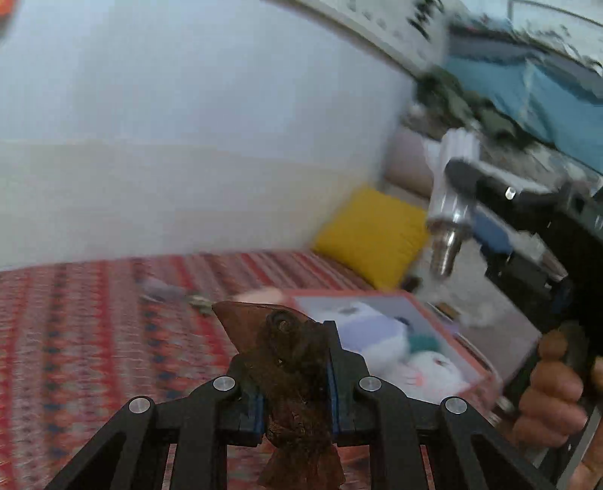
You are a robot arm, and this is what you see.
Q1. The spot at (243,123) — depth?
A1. 27.8 inches

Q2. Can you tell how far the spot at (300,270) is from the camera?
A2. 34.1 inches

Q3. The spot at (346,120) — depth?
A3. 35.6 inches

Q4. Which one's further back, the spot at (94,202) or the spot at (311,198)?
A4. The spot at (311,198)

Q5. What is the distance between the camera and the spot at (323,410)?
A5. 3.3 inches

